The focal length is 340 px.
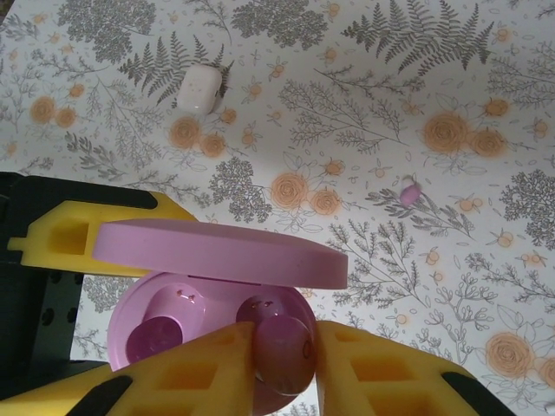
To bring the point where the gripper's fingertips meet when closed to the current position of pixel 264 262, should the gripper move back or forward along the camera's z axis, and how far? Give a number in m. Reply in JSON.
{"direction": "back", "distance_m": 0.028}

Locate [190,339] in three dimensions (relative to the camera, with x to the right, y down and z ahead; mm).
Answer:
(-25, 37, 94)

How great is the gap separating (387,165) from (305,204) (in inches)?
3.74

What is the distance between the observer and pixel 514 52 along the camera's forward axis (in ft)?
1.14

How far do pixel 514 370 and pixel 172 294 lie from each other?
0.34 m

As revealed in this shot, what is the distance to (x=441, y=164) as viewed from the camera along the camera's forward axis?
345 millimetres

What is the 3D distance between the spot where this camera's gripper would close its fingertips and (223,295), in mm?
21

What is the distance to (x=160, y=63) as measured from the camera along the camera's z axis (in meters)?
0.43

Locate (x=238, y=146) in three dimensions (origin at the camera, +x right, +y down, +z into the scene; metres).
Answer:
(-0.048, -0.071, 0.391)

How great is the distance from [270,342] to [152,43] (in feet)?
1.52

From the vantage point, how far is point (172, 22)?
0.44m

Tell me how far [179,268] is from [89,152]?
1.438ft

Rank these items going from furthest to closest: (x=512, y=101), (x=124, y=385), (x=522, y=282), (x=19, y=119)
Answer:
1. (x=19, y=119)
2. (x=512, y=101)
3. (x=522, y=282)
4. (x=124, y=385)

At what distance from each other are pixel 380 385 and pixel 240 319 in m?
0.05

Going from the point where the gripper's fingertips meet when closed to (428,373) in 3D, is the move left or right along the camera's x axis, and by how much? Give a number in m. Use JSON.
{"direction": "right", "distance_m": 0.026}

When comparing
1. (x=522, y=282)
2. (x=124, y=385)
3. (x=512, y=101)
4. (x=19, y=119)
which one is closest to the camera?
(x=124, y=385)

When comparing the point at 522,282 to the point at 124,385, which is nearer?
the point at 124,385

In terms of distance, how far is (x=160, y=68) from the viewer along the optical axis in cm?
42.9

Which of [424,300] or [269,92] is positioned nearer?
[424,300]

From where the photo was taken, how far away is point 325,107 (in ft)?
1.24

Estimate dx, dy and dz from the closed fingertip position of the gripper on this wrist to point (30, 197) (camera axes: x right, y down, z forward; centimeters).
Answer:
(-7.2, -3.9, 0.2)

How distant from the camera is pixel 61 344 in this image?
5.08 inches

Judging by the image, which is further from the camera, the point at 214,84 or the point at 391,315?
the point at 214,84

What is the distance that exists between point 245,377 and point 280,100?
0.36 metres

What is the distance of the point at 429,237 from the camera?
1.105 feet

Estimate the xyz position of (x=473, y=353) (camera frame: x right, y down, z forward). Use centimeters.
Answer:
(18.1, 13.6, 31.3)

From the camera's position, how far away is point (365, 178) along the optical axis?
0.36 metres
